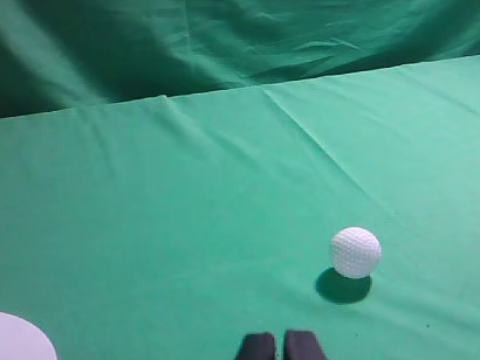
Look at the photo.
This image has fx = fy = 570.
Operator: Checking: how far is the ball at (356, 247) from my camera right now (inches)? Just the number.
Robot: 17.2
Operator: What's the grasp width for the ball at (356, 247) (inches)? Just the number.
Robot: 1.5
